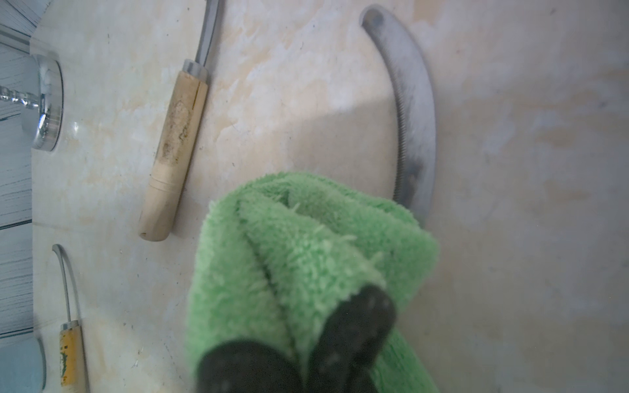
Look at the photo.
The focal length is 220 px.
Operator: distance from camera to the spot at pixel 508,239?
Robot: 8 cm.
Operator: How much distance separates the camera from the spot at pixel 245,115?
Robot: Approximately 15 cm.
Operator: What's the depth of the spot at pixel 98,102 in this frame?
Robot: I'd say 27 cm.
Operator: Of the two, the spot at pixel 386,138 and the spot at pixel 554,206, which is closest to the camera?
Robot: Going with the spot at pixel 554,206.
Operator: Check whether the distance from the camera to the spot at pixel 443,78 exceeds 20 cm.
Robot: No
Operator: What distance separates the spot at pixel 345,38 from the camera?
Robot: The depth is 11 cm.
Operator: Measure the spot at pixel 386,138 to the spot at pixel 443,78, straight line.
Robot: It comes to 3 cm.
